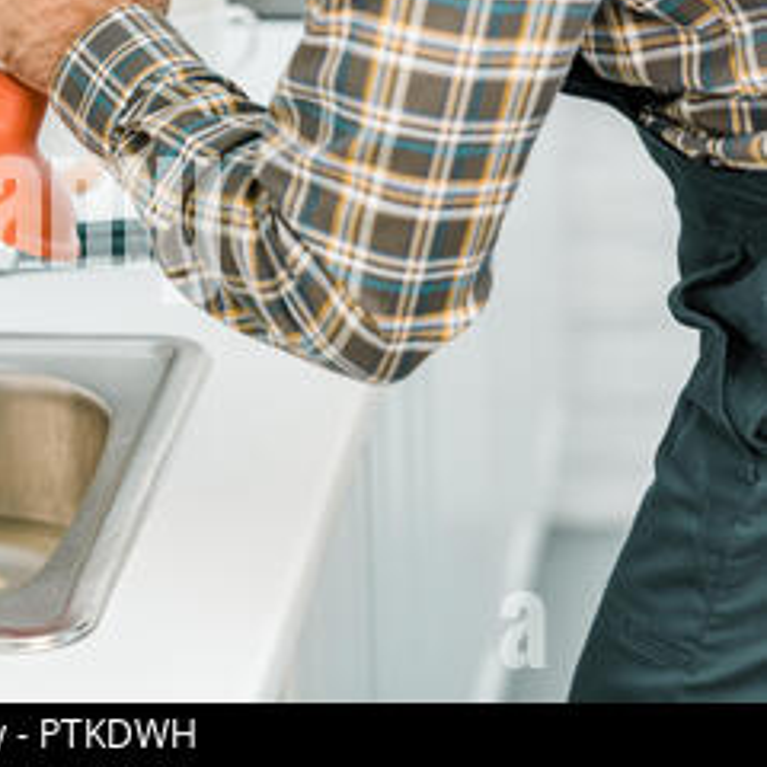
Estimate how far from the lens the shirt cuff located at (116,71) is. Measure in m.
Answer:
2.078
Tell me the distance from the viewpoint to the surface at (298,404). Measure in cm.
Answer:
229.5
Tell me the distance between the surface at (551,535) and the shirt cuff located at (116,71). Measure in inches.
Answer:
66.8
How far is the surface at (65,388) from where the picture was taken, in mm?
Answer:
2329
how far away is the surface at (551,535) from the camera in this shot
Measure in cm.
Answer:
368.5
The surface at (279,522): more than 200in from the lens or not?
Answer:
No.
